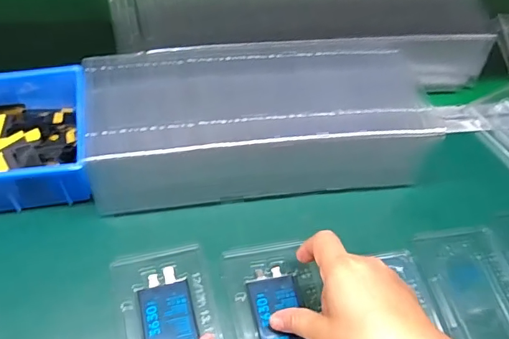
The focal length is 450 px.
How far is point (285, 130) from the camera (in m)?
0.409
